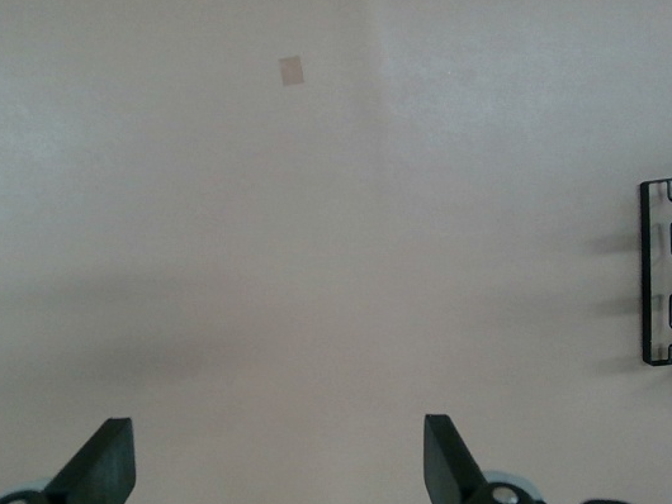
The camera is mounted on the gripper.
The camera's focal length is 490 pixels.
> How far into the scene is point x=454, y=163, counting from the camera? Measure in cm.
56.7
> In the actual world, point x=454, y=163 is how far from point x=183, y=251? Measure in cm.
32.6
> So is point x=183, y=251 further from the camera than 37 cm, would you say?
yep
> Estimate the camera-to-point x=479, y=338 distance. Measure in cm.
60.2
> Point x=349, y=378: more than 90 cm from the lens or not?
nope
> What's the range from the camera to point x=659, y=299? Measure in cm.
61.0
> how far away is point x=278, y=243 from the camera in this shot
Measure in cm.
56.3
